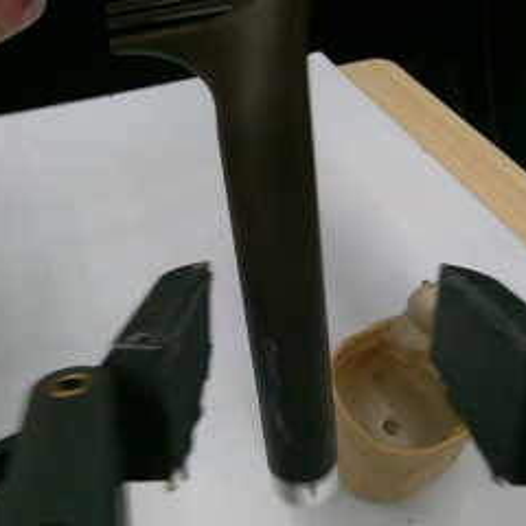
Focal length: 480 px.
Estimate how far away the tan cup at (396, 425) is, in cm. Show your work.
Real size ≈ 8.6 cm
Opposite edges: (373, 325), (413, 493)
Size in the image = √((413 - 373)² + (493 - 325)²) = 173 px
Distance = focal length · real size / size in the image = 480 · 8.6 / 173 = 23.9 cm
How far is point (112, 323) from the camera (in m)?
0.318
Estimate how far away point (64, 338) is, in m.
0.310
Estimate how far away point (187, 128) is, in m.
0.461
